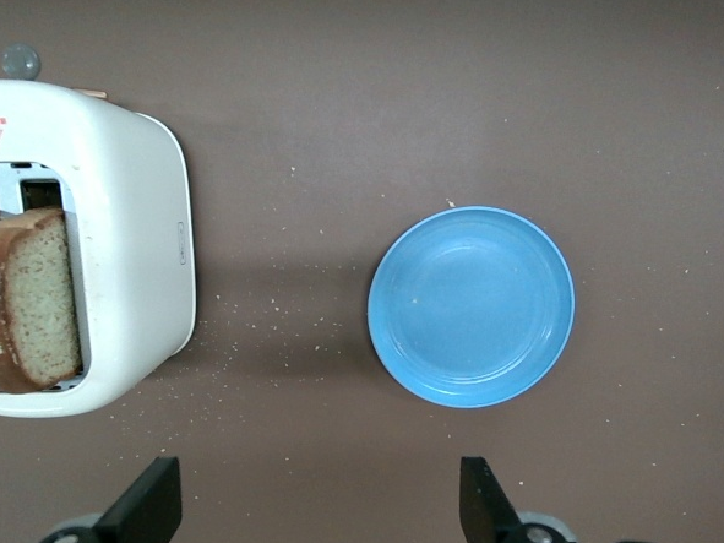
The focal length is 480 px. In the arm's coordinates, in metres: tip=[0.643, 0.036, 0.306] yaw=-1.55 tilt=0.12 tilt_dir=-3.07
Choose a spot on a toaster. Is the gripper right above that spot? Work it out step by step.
Toaster: at (38, 144)
Spot straight below the gripper: (339, 285)
Offset right in the picture: about -0.177 m
Offset up in the picture: about 0.125 m
Picture right, in the arm's axes = (cos(yaw), sin(yaw)) = (cos(-1.55), sin(-1.55)) = (0.021, -1.000)
Picture up, in the arm's axes = (-sin(yaw), cos(yaw)) = (1.000, 0.021)
Move = offset right * picture right + offset up * picture up = -0.177 * (0.021, -1.000) + 0.125 * (1.000, 0.021) = (0.121, 0.180) m
New position = tip + move = (0.643, 0.036) + (0.121, 0.180) = (0.764, 0.216) m
Distance to move = sqrt(0.121^2 + 0.180^2) = 0.217 m
Lined up (within 0.02 m)? 0.217 >= 0.02, so no
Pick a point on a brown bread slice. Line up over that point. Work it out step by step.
Brown bread slice: at (17, 272)
Spot straight below the gripper: (339, 285)
Offset right in the picture: about -0.170 m
Offset up in the picture: about 0.054 m
Picture right, in the arm's axes = (cos(yaw), sin(yaw)) = (cos(-1.55), sin(-1.55)) = (0.021, -1.000)
Picture up, in the arm's axes = (-sin(yaw), cos(yaw)) = (1.000, 0.021)
Move = offset right * picture right + offset up * picture up = -0.170 * (0.021, -1.000) + 0.054 * (1.000, 0.021) = (0.050, 0.171) m
New position = tip + move = (0.643, 0.036) + (0.050, 0.171) = (0.693, 0.207) m
Distance to move = sqrt(0.050^2 + 0.171^2) = 0.178 m
Lined up already (within 0.02 m)? 0.178 >= 0.02, so no
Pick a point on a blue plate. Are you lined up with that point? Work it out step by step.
Blue plate: at (472, 305)
Spot straight below the gripper: (339, 285)
Offset right in the picture: about 0.132 m
Offset up in the picture: about -0.023 m
Picture right, in the arm's axes = (cos(yaw), sin(yaw)) = (cos(-1.55), sin(-1.55)) = (0.021, -1.000)
Picture up, in the arm's axes = (-sin(yaw), cos(yaw)) = (1.000, 0.021)
Move = offset right * picture right + offset up * picture up = 0.132 * (0.021, -1.000) + (-0.023) * (1.000, 0.021) = (-0.020, -0.132) m
New position = tip + move = (0.643, 0.036) + (-0.020, -0.132) = (0.623, -0.096) m
Distance to move = sqrt((-0.020)^2 + (-0.132)^2) = 0.134 m
Lined up (within 0.02 m)? 0.134 >= 0.02, so no
